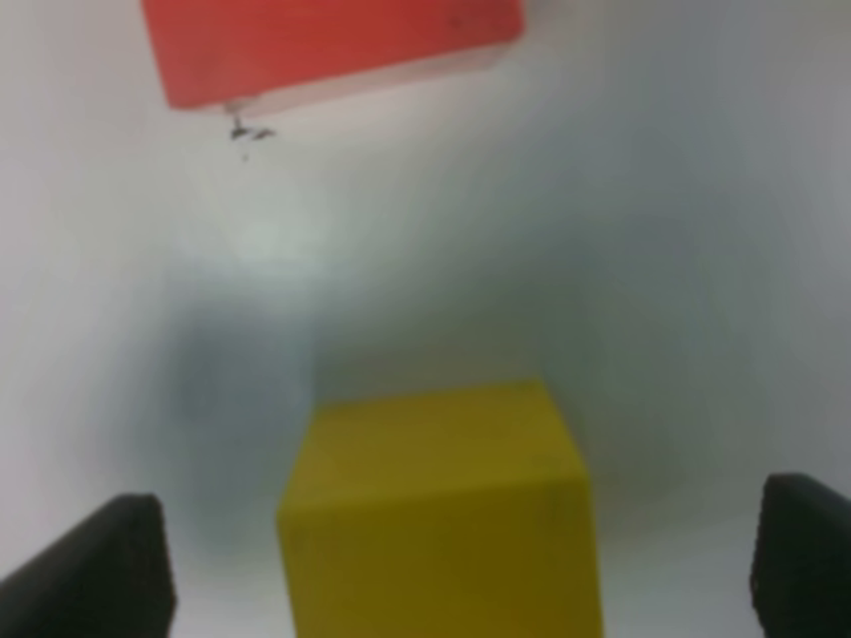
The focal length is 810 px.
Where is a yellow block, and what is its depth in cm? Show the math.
Location: (432, 511)
Edges: (277, 531), (592, 507)
Span in the image = sqrt((592 - 277)**2 + (531 - 507)**2) = 316 px
Real span ~ 4.0 cm
Depth = focal length * real span / span in the image = 810 * 4.0 / 316 = 10.3 cm
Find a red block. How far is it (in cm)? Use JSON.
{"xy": [334, 45], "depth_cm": 8.9}
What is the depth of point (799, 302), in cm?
13.7
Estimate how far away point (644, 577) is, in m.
0.147
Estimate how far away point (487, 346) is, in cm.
13.8
